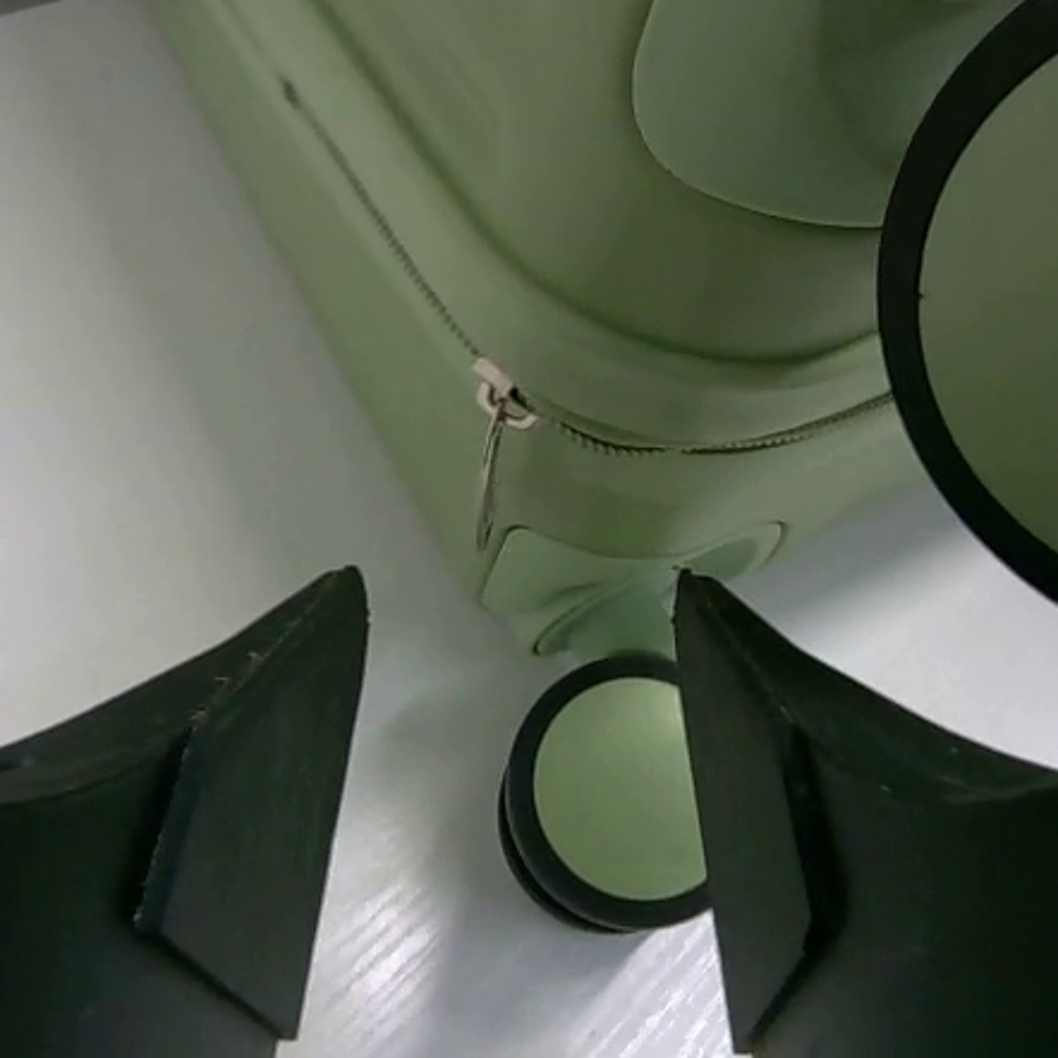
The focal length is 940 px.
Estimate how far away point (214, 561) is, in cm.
24.7
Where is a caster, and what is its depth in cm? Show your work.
Location: (594, 800)
Opposite edges: (574, 672), (614, 932)
Size in the image = sqrt((614 - 574)^2 + (932 - 672)^2) = 263 px
Real size: about 5.3 cm
Distance = focal length * real size / size in the image = 940 * 5.3 / 263 = 18.9 cm
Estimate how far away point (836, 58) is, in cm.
9.8
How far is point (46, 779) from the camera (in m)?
0.07
